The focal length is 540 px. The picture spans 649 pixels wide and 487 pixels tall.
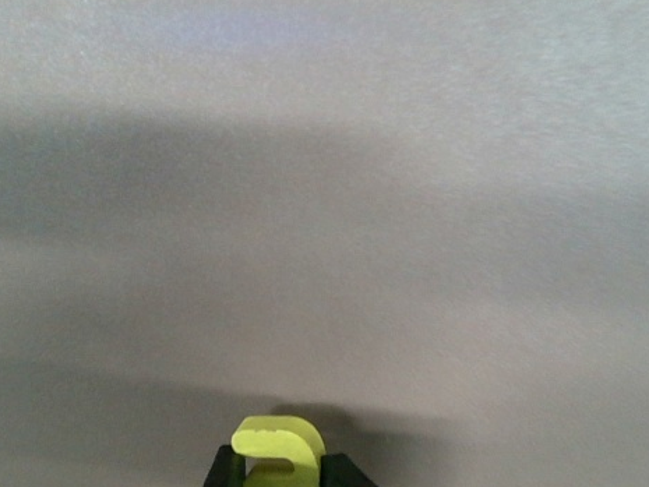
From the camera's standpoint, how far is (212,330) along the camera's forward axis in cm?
15.9

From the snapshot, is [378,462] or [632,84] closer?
[632,84]

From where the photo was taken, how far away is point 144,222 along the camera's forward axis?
15.3cm

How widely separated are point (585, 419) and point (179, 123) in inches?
5.64

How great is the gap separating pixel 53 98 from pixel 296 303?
0.087m

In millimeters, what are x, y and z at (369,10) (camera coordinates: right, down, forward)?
(11, -58, 137)

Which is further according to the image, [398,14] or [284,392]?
[284,392]

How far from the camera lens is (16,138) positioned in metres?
0.151

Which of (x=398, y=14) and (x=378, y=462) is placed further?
(x=378, y=462)

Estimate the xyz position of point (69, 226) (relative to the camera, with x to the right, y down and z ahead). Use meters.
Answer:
(-0.074, -0.005, 0.155)

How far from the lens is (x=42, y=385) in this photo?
16.7cm

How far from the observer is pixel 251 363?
16.0 centimetres

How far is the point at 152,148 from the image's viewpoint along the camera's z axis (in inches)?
5.86

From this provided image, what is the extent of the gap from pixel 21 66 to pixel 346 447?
0.142 meters

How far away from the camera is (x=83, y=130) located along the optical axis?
14.9 cm

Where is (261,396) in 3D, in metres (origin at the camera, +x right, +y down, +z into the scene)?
(-0.019, 0.047, 0.162)

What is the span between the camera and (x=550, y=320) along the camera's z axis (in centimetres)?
15.0

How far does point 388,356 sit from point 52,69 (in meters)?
0.122

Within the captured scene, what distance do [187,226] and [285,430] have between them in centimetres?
6.3

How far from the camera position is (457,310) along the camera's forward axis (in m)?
0.152

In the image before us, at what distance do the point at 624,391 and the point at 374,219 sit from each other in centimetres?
8.8
